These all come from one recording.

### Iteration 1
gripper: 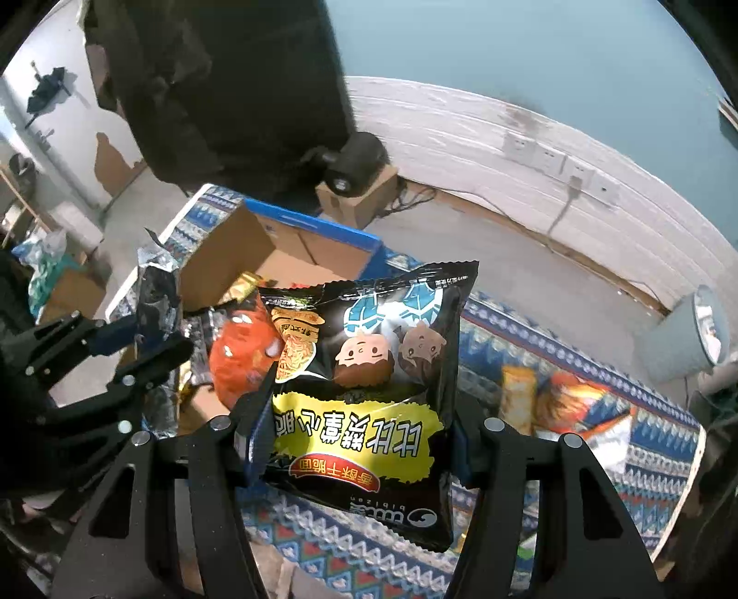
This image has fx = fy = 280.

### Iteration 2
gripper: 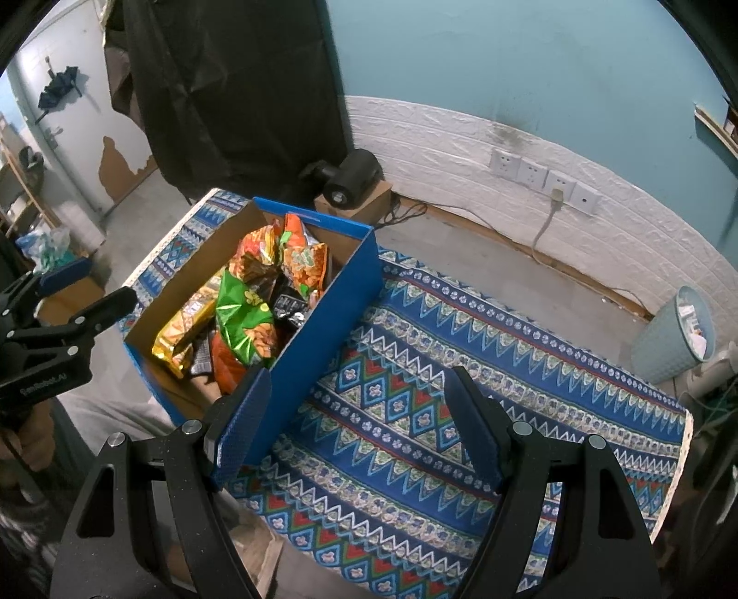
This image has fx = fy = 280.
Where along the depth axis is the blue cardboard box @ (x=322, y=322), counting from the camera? about 283mm
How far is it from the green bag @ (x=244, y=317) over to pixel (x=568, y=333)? about 844mm
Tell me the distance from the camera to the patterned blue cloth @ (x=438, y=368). about 325mm
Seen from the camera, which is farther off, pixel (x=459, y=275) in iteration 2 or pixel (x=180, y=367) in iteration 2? pixel (x=459, y=275) in iteration 2
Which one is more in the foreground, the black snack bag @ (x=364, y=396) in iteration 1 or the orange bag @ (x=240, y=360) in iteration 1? the black snack bag
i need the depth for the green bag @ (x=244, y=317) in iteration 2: about 280mm
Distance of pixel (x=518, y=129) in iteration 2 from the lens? about 538mm
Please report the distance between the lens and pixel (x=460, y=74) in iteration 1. about 474mm
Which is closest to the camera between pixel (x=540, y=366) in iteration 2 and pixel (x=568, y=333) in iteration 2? pixel (x=540, y=366) in iteration 2
